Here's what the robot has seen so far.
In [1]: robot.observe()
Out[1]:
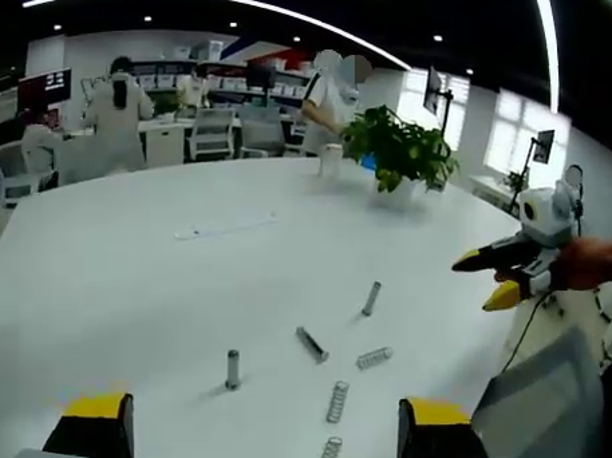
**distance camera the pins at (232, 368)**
24.7 cm

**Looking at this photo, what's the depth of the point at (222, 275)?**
44.9 cm

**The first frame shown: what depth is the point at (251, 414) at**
24.0 cm

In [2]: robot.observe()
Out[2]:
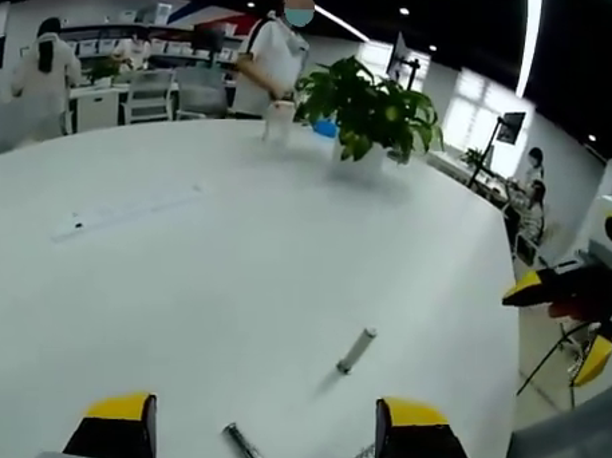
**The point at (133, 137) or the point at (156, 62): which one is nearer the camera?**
The point at (133, 137)

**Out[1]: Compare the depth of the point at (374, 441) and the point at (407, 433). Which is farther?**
The point at (374, 441)

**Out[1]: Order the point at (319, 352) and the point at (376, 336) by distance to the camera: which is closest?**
The point at (319, 352)

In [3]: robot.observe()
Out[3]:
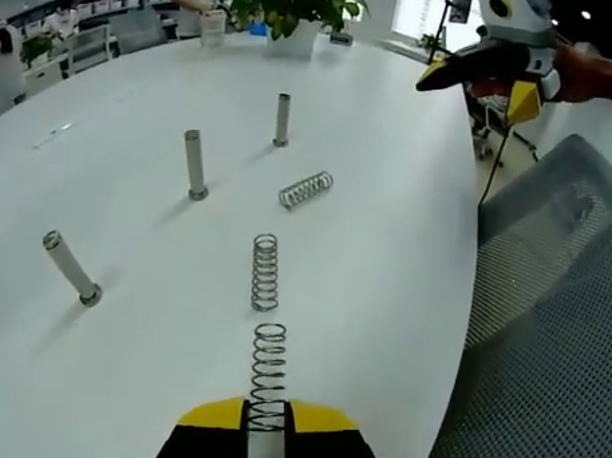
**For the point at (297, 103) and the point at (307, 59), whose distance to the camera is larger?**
The point at (307, 59)

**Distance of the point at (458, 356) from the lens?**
15.6 cm

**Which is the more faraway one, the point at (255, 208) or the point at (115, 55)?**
The point at (115, 55)

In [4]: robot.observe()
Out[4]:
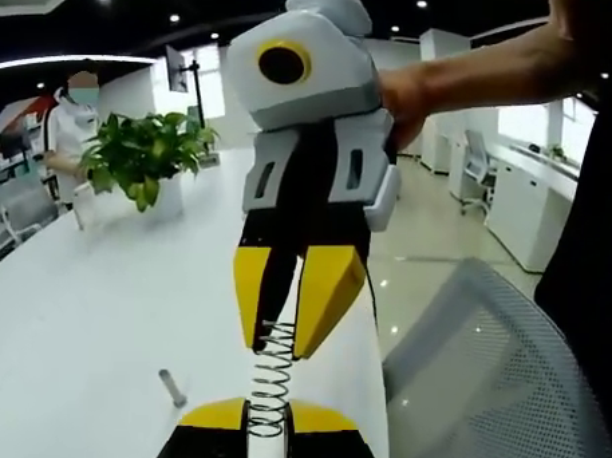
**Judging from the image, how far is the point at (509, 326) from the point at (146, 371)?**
40.7 cm

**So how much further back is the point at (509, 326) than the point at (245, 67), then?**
6.4 cm

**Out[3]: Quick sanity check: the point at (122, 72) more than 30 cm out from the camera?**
Yes

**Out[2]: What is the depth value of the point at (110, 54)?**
334.2 cm

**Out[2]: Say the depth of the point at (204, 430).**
15.2 cm

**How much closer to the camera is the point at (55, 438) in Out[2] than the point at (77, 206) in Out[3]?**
10.2 cm

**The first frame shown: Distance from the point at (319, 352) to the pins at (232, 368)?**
12.1 cm

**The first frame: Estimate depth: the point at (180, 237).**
53.5 cm

